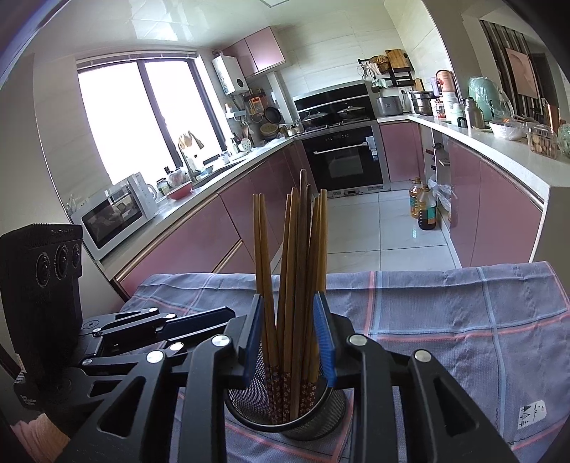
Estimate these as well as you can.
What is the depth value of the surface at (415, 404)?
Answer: 4.8 cm.
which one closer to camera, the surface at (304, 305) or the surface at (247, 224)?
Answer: The surface at (304, 305).
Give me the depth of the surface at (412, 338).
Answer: 20.3 cm.
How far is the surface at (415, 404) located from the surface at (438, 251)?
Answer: 150.9 cm.
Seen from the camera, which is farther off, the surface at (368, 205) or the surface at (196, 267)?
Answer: The surface at (368, 205).
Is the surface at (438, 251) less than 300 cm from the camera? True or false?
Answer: True.
